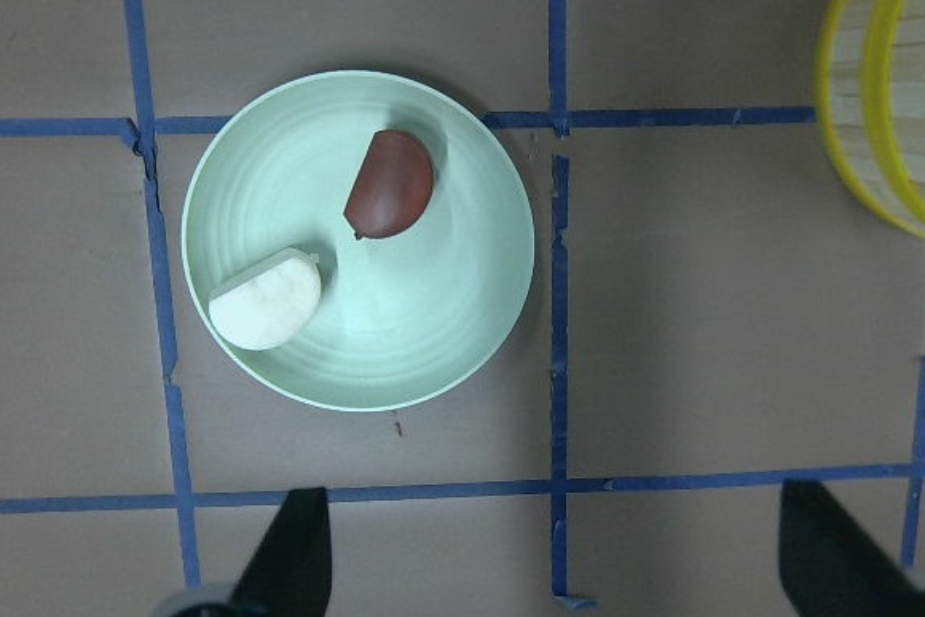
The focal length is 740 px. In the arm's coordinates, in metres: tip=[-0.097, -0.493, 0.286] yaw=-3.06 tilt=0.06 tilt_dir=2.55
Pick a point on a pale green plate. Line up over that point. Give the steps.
Pale green plate: pixel (421, 302)
Going straight down, the gripper lands at: (492, 263)
Error right in the image ≈ -0.043 m
Error up in the image ≈ -0.026 m
Image right, in the arm's axes = (cos(yaw), sin(yaw)) = (cos(-3.06), sin(-3.06)) = (-0.997, -0.082)
Image up, in the arm's axes = (-sin(yaw), cos(yaw)) = (0.082, -0.997)
Move = error right · image right + error up · image up = -0.043 · (-0.997, -0.082) + (-0.026) · (0.082, -0.997) = (0.041, 0.029) m
New position = tip + move = (-0.097, -0.493) + (0.041, 0.029) = (-0.056, -0.464) m
Length of the move = √(0.041² + 0.029²) = 0.050 m
Lined up before the move (within 0.02 m)? 0.050 ≥ 0.02, so no
